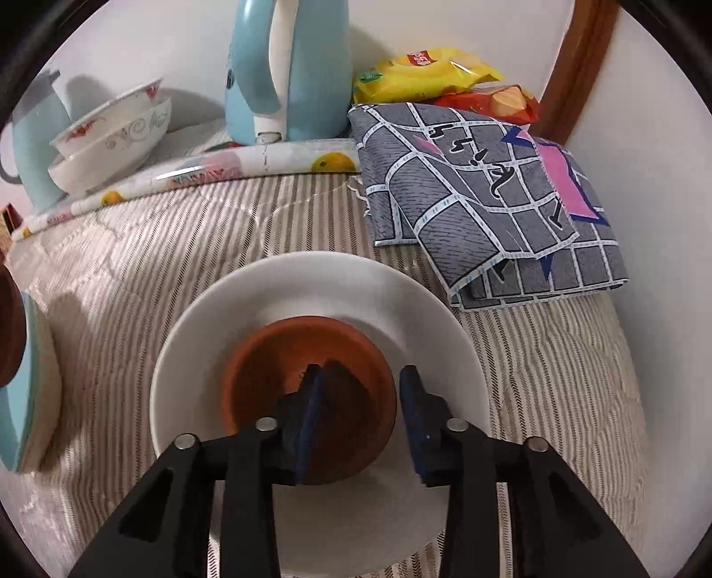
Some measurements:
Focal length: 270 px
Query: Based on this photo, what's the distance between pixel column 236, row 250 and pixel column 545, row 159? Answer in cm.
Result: 29 cm
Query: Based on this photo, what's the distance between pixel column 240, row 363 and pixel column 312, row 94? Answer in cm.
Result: 24 cm
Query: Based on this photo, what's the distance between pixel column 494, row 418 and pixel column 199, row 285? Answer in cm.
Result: 21 cm
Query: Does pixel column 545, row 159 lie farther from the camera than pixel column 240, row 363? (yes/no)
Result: Yes
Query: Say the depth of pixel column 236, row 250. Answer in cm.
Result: 18 cm
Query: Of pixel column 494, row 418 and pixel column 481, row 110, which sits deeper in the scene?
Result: Pixel column 481, row 110
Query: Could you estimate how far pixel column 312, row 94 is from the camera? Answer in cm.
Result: 20 cm
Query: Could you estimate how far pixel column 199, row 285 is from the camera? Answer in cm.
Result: 16 cm
